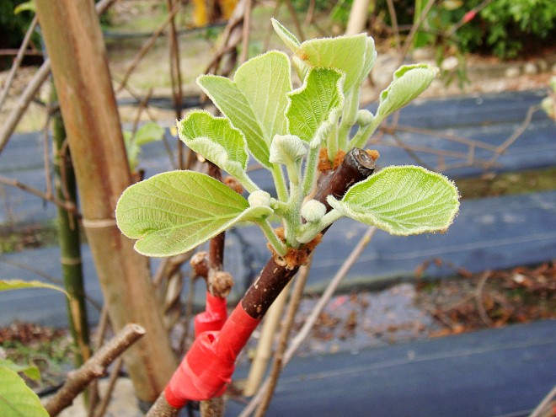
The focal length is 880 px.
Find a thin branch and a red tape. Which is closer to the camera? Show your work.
Thin branch: pixel (513, 136), depth ≈ 122.1 cm
Red tape: pixel (211, 361), depth ≈ 42.9 cm
Depths: 42.9 < 122.1
Closer to the camera: red tape
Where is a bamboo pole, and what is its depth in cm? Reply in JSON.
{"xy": [68, 237], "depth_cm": 86.4}
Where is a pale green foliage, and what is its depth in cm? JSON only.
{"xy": [288, 151], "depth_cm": 34.4}
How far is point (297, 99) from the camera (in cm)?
34.1
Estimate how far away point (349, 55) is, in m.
0.359
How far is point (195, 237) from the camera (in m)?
0.341
